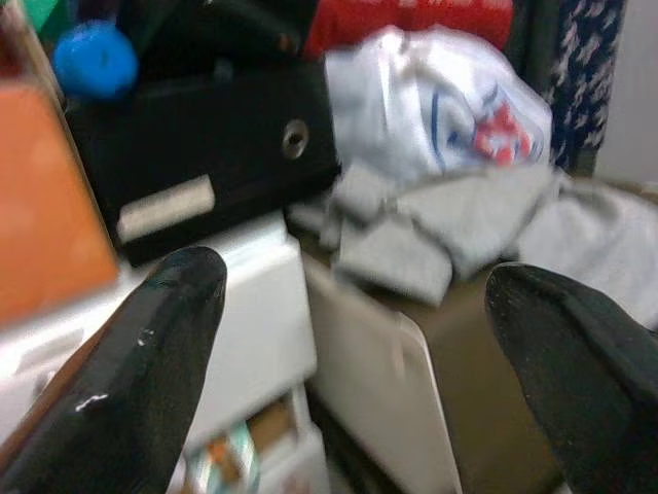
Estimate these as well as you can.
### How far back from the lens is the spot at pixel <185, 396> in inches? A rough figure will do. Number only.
3

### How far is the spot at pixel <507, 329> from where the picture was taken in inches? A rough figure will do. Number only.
4

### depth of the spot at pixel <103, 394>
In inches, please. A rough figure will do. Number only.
2

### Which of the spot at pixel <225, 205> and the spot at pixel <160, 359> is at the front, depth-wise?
spot at pixel <160, 359>

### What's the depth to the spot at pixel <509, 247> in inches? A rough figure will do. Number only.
14

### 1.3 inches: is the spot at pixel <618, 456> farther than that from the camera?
yes

